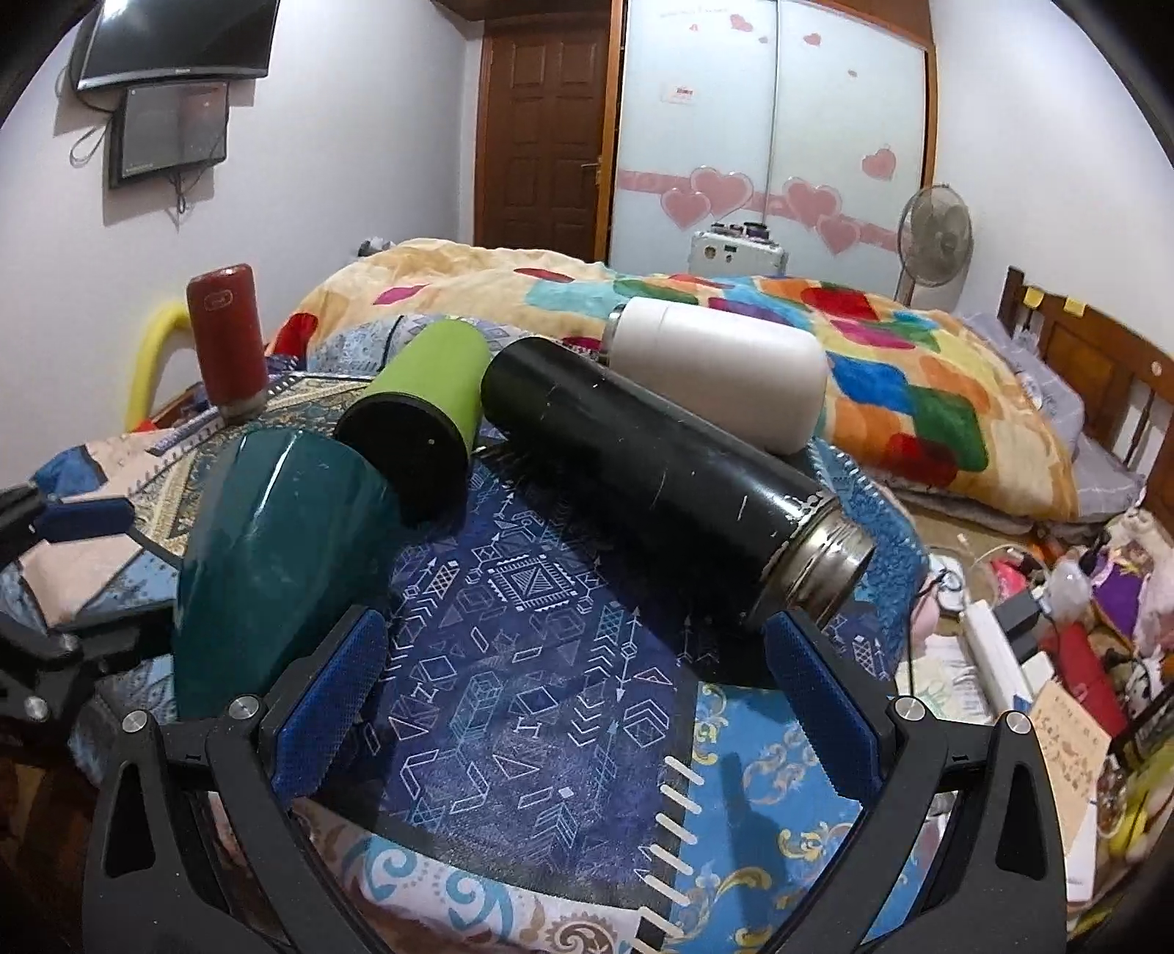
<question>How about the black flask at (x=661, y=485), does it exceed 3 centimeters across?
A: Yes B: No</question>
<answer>A</answer>
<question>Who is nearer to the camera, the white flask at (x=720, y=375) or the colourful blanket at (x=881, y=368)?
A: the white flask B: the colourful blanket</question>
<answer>A</answer>
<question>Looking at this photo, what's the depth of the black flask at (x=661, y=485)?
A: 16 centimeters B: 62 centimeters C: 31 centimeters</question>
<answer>A</answer>
